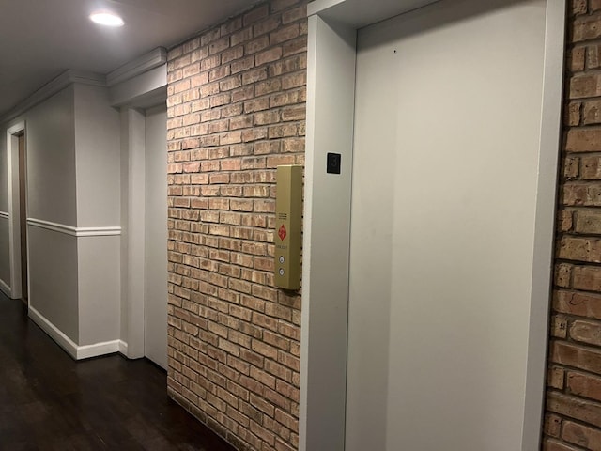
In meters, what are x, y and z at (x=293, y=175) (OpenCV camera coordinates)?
(-0.03, -0.22, 2.06)

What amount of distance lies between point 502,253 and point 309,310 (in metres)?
0.84

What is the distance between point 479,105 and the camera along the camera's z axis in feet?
5.48

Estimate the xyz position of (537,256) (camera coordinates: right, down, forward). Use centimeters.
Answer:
(67, 9, 130)

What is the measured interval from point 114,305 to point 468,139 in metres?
3.43

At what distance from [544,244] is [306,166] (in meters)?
1.03

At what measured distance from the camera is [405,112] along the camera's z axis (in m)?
1.92

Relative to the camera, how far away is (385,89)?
1997mm

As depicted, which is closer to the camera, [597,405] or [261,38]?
[597,405]

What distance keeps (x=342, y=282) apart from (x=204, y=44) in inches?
63.5

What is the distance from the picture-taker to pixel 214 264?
2.69 m

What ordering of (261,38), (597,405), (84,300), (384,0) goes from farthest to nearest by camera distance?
(84,300), (261,38), (384,0), (597,405)

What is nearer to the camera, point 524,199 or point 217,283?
point 524,199

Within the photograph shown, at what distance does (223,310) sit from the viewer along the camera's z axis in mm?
2629

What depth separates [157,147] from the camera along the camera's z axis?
12.2ft

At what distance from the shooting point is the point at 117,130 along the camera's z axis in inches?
158

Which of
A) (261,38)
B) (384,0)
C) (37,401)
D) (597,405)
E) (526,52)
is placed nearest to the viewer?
(597,405)

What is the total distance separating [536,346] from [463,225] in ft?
1.80

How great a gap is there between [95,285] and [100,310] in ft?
0.75

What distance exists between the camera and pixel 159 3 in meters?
2.28

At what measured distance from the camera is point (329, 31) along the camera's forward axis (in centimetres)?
201

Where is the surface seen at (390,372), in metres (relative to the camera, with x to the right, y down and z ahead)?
(0.39, 0.64, 2.02)
